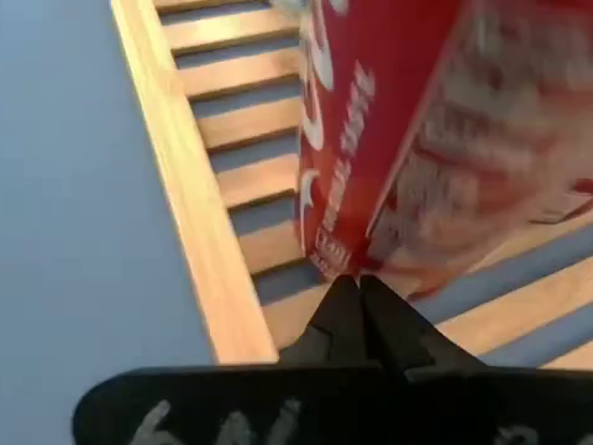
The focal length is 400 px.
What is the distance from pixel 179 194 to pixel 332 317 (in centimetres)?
7.8

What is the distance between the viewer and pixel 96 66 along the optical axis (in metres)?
0.175

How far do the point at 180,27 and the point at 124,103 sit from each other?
42mm

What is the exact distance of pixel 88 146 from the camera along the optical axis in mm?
159

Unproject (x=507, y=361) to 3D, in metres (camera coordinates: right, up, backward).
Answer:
(0.072, -0.047, -0.131)

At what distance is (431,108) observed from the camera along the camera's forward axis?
60mm

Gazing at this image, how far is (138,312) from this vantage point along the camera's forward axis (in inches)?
5.33

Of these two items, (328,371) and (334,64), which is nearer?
(328,371)

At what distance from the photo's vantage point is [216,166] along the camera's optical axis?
15.6cm

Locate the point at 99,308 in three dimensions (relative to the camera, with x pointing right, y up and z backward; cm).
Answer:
(-6.4, -2.8, -13.5)

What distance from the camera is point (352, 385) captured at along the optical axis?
36 mm

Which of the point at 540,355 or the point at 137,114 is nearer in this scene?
the point at 540,355

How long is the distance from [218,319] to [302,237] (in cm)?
3.7

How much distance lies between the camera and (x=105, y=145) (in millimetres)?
160

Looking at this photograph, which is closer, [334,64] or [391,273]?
[334,64]

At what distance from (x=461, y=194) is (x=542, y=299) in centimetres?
9.5

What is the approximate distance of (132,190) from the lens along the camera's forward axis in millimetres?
153

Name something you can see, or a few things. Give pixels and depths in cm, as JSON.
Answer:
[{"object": "red can", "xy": [444, 136], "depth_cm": 6.3}]
